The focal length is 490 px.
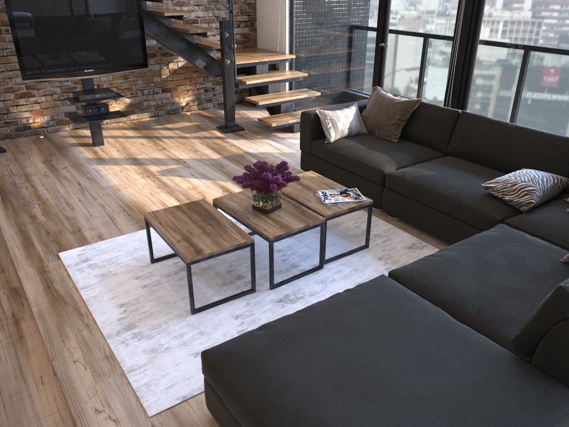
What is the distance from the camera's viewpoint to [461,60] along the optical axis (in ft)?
14.1

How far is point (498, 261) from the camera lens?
2.44 meters

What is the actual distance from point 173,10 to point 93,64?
1.16 metres

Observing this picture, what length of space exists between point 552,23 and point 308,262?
2573 millimetres

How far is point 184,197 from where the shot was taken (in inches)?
161

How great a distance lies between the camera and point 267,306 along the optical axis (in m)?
2.73

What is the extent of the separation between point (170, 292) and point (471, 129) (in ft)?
8.35

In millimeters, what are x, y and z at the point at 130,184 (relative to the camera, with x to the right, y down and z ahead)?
(-1356, -323, 4332)

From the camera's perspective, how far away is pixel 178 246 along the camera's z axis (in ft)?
8.64

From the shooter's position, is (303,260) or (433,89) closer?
(303,260)

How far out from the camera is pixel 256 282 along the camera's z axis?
295 cm

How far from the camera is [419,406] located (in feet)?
5.34

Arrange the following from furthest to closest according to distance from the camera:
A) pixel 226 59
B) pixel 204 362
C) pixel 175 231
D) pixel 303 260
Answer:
1. pixel 226 59
2. pixel 303 260
3. pixel 175 231
4. pixel 204 362

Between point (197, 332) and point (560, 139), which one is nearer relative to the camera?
point (197, 332)

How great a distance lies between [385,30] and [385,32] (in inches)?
0.6

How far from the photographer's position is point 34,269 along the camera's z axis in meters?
3.09

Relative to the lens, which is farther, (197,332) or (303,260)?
(303,260)

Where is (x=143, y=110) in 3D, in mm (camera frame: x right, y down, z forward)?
(-1790, -1401, 6236)

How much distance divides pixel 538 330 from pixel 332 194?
165cm

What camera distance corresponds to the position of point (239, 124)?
605 centimetres

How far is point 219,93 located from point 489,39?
373 cm

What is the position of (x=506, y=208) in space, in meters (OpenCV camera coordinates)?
(1.38, -0.08, 3.06)

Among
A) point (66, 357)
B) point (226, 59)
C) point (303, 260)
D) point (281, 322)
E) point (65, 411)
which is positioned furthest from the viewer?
point (226, 59)
